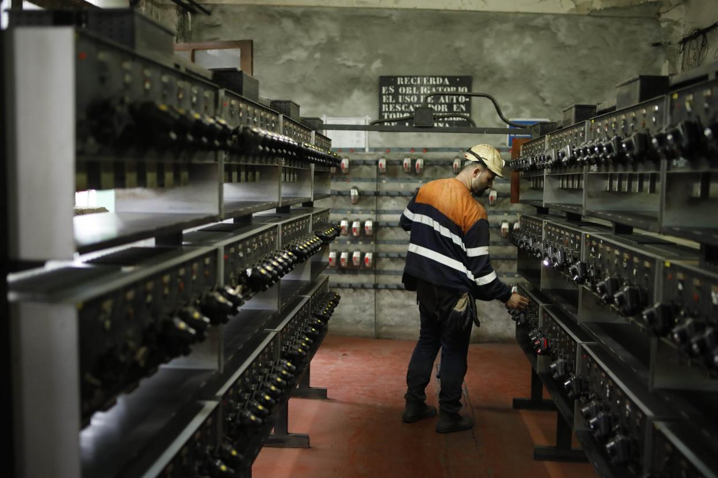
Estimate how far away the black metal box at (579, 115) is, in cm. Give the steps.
Endpoints: (561, 118), (596, 106)
True span ≈ 27.3 cm
Apparent span = √((596 - 561)² + (118 - 106)²) = 37 px
Focal length ≈ 670 px
Depth = focal length × true span / apparent span = 670 × 27.3 / 37 = 494.4 cm
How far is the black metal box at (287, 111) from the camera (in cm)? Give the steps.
Endpoints: (269, 101), (300, 116)
True span ≈ 25.8 cm
Apparent span = √((300 - 269)² + (116 - 101)²) = 34 px
Depth = focal length × true span / apparent span = 670 × 25.8 / 34 = 508.4 cm
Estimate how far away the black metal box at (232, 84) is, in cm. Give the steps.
Endpoints: (210, 69), (259, 91)
True span ≈ 26.5 cm
Apparent span = √((259 - 210)² + (91 - 69)²) = 54 px
Depth = focal length × true span / apparent span = 670 × 26.5 / 54 = 328.8 cm
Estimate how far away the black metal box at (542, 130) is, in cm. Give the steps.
Endpoints: (531, 133), (557, 122)
True span ≈ 24.9 cm
Apparent span = √((557 - 531)² + (133 - 122)²) = 28 px
Depth = focal length × true span / apparent span = 670 × 24.9 / 28 = 595.8 cm
